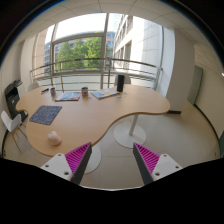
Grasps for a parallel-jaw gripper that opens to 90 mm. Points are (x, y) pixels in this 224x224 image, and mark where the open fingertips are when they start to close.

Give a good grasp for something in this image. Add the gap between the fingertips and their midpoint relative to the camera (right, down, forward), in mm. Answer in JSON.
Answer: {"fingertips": [[48, 142], [59, 135]], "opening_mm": 90, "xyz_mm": [-340, 162, 410]}

